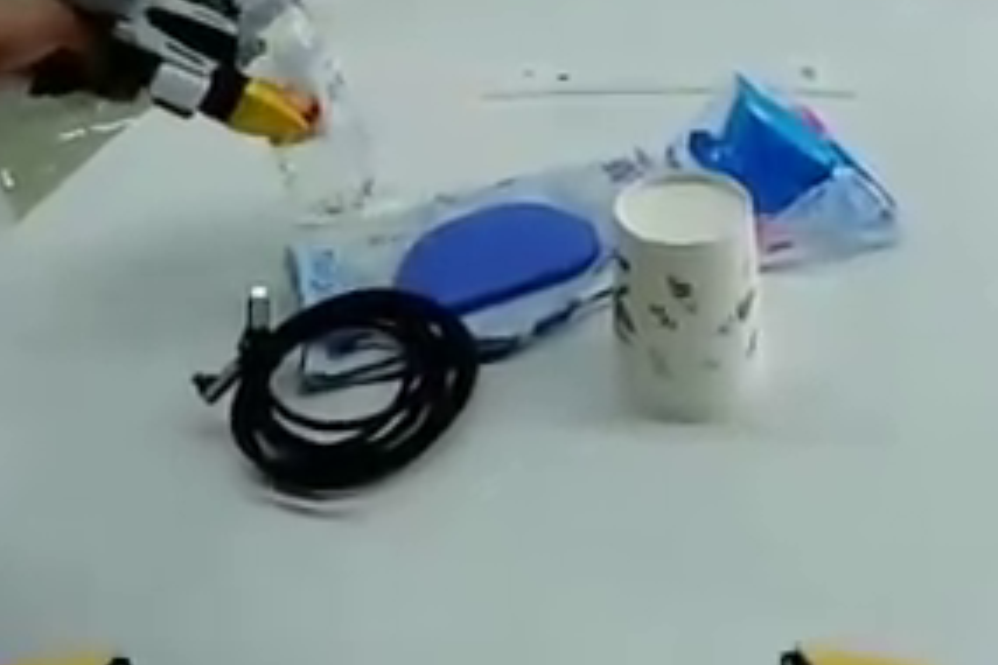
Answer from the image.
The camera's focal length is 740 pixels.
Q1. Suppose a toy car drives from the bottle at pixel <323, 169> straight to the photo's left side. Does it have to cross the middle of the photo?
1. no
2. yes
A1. 1.

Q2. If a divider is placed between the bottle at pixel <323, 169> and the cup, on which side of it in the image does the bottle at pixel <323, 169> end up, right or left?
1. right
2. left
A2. 2.

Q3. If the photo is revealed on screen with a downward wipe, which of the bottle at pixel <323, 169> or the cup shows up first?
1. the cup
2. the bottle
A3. 2.

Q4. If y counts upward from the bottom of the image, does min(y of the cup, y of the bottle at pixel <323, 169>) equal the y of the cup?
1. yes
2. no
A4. 1.

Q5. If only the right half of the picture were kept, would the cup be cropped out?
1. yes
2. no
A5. 2.

